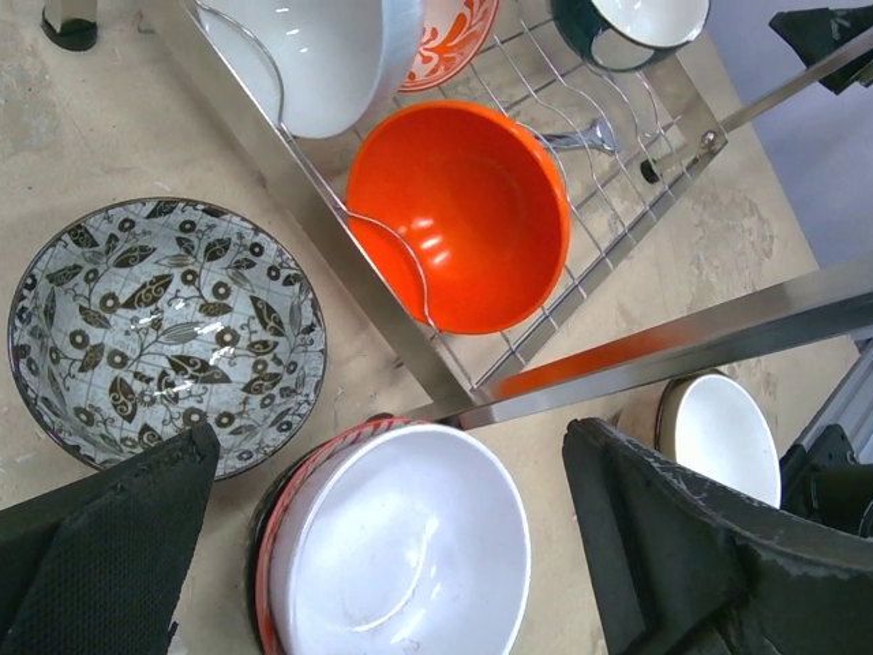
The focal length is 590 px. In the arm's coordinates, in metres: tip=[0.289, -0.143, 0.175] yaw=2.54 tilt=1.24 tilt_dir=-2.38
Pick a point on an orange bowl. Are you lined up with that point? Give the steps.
Orange bowl: pixel (457, 183)
Where the gripper would land if lowered straight down: (232, 484)
Gap right in the picture ≈ 0.074 m
Gap up in the picture ≈ 0.147 m
Picture right, in the arm's axes = (cos(yaw), sin(yaw)) = (cos(2.54), sin(2.54)) = (-0.824, 0.566)
Picture up, in the arm's axes = (-sin(yaw), cos(yaw)) = (-0.566, -0.824)
Move = gap right × picture right + gap up × picture up = 0.074 × (-0.824, 0.566) + 0.147 × (-0.566, -0.824) = (-0.144, -0.079) m
Target = tip + move = (0.289, -0.143) + (-0.144, -0.079) = (0.145, -0.222) m
Distance to move = √((-0.144)² + (-0.079)²) = 0.164 m
Lined up (within 0.02 m)? 0.164 ≥ 0.02, so no
